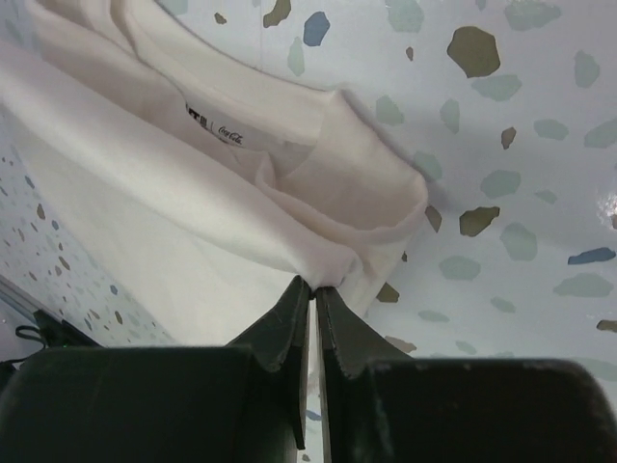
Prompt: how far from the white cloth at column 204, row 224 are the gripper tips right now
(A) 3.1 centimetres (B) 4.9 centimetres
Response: B

